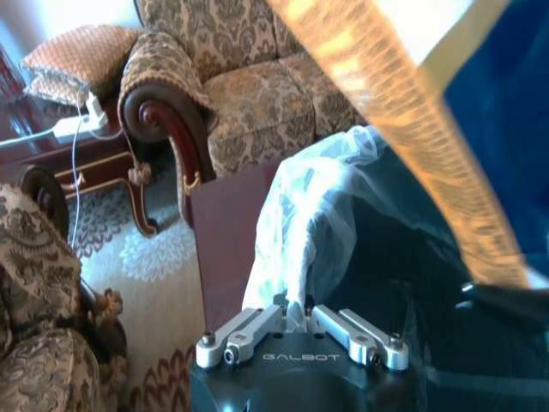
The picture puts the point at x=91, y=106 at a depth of 1.23 m.
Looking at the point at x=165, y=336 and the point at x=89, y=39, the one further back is the point at x=89, y=39.
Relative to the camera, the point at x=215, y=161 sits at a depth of 1.30 m.
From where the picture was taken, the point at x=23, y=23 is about 1.60 m away.
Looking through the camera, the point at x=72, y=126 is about 1.23 m away.
